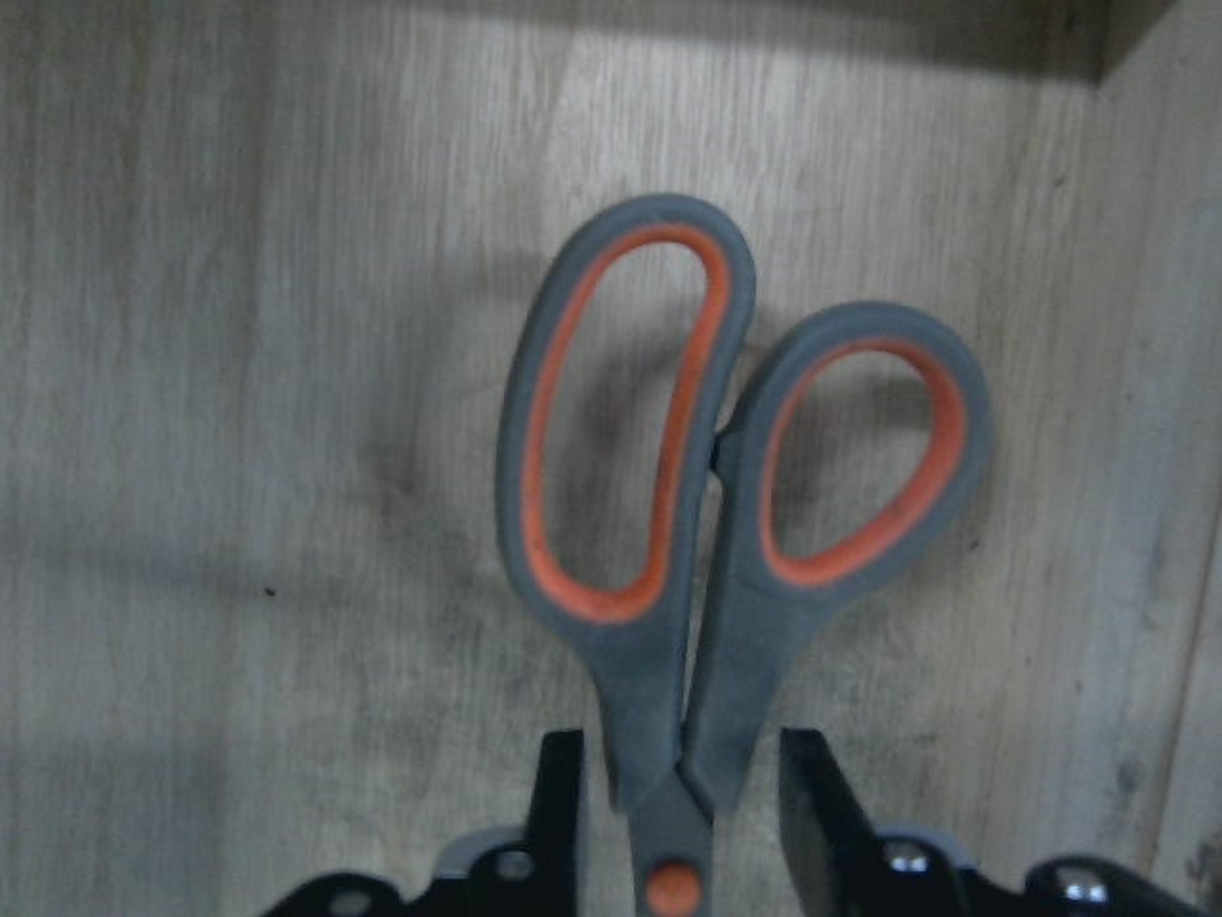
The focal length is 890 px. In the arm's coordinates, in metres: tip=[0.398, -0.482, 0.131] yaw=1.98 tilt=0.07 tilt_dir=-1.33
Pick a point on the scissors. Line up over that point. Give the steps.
Scissors: pixel (676, 763)
Where the gripper would land: (681, 772)
Error right in the image ≈ -0.001 m
Error up in the image ≈ 0.000 m
Image right, in the arm's axes = (cos(yaw), sin(yaw)) = (cos(1.98), sin(1.98)) = (-0.398, 0.917)
Image up, in the arm's axes = (-sin(yaw), cos(yaw)) = (-0.917, -0.398)
Move = error right * image right + error up * image up = -0.001 * (-0.398, 0.917) + 0.000 * (-0.917, -0.398) = (0.000, -0.001) m
Goal = tip + move = (0.398, -0.482) + (0.000, -0.001) = (0.398, -0.483) m
Length of the move = sqrt(0.000^2 + (-0.001)^2) = 0.001 m
Already lined up (within 0.02 m)? 0.001 < 0.02, so yes
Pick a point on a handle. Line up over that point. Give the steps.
Handle: pixel (631, 631)
Where the gripper would land: (681, 772)
Error right in the image ≈ -0.007 m
Error up in the image ≈ 0.030 m
Image right, in the arm's axes = (cos(yaw), sin(yaw)) = (cos(1.98), sin(1.98)) = (-0.398, 0.917)
Image up, in the arm's axes = (-sin(yaw), cos(yaw)) = (-0.917, -0.398)
Move = error right * image right + error up * image up = -0.007 * (-0.398, 0.917) + 0.030 * (-0.917, -0.398) = (-0.025, -0.018) m
Goal = tip + move = (0.398, -0.482) + (-0.025, -0.018) = (0.373, -0.500) m
Length of the move = sqrt((-0.025)^2 + (-0.018)^2) = 0.031 m
Already lined up (within 0.02 m)? 0.031 >= 0.02, so no
